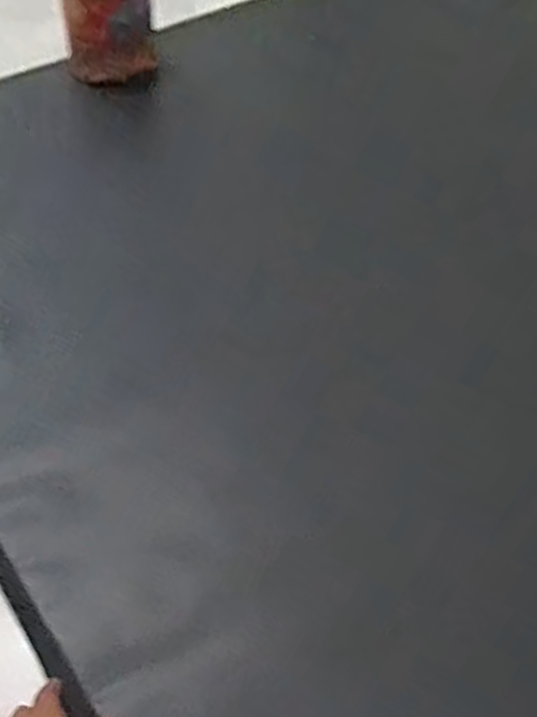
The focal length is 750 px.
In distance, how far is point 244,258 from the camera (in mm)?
1235

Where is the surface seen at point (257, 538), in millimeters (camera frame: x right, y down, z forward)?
(-11, 192, 794)

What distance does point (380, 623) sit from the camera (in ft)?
2.508

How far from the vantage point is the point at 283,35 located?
1600 mm

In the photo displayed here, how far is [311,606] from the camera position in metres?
0.741

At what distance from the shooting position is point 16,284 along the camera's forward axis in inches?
41.71

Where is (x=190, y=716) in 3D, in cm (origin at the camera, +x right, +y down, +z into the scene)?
(-6.6, 31.6, 61.7)

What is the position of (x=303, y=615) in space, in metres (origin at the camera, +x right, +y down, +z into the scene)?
(0.036, 0.257, 0.733)

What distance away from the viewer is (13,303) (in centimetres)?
103.5

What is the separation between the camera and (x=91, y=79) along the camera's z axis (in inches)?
54.49

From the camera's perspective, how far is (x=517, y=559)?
112.4 cm

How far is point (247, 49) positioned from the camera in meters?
1.564
